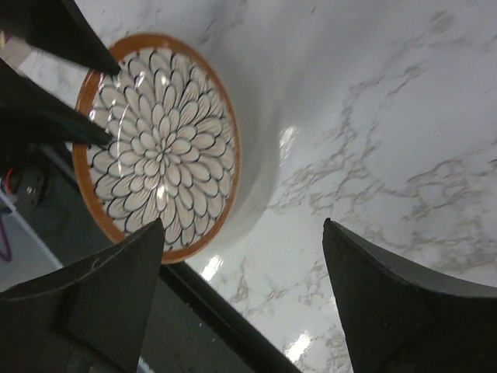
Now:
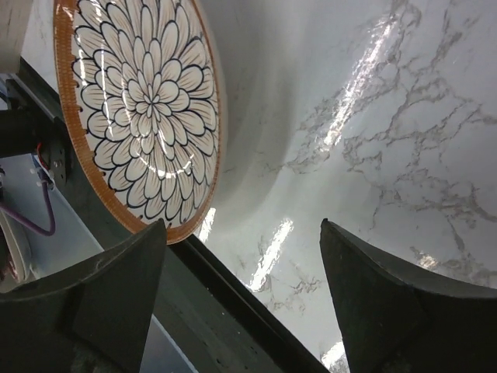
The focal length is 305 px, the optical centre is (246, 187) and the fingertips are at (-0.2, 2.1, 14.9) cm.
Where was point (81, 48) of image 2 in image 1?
[101, 101]
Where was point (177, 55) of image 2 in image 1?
[194, 123]
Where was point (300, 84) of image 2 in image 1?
[284, 157]
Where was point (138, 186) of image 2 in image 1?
[136, 216]
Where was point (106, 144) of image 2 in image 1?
[108, 178]
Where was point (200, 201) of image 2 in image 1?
[205, 230]
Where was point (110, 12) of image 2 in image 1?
[137, 81]
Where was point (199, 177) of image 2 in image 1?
[201, 212]
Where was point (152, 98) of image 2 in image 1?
[164, 149]
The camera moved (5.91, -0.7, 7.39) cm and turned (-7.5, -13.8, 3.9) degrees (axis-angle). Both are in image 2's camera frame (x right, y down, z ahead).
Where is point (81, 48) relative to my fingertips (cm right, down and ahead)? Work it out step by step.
In image 1: (101, 101)
Lens distortion: small
Without the rotation = (101, 101) rotated by (7.5, 13.8, -3.9) degrees = (173, 73)
Shift in x = 173 - 81 = 92 px
Pixels from centre = 173 - 246 = -73 px
Depth = (focal length * move right - pixels from centre * move ahead) / shift = (305 * 5.91 - (-73) * 7.39) / 92 = (1802.55 - (-539.47)) / 92 = 2342.02 / 92 = 25.5 cm
Right of the camera ~ -14.1 cm
Down from the camera ~ -11.7 cm
Offset = (right, down, depth) - fingertips = (-14.1, -11.7, 25.5) - (-0.2, 2.1, 14.9) = (-13.9, -13.8, 10.6) cm
Is that point where the fingertips would close? no
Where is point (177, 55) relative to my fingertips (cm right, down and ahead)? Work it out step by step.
In image 1: (194, 123)
Lens distortion: small
Without the rotation = (194, 123) rotated by (7.5, 13.8, -3.9) degrees = (262, 82)
Shift in x = 262 - 177 = 85 px
Pixels from centre = 262 - 246 = 16 px
Depth = (focal length * move right - pixels from centre * move ahead) / shift = (305 * 5.91 - 16 * 7.39) / 85 = (1802.55 - 118.24) / 85 = 1684.31 / 85 = 19.8 cm
Right of the camera = (x - centre x) * depth / focal length = (177 - 246) * 19.8 / 305 = -4.5 cm
Down from the camera = (y - centre y) * depth / focal length = (55 - 187) * 19.8 / 305 = -8.6 cm
Offset = (right, down, depth) - fingertips = (-4.5, -8.6, 19.8) - (-0.2, 2.1, 14.9) = (-4.3, -10.7, 4.9) cm
Is that point where the fingertips would close? no
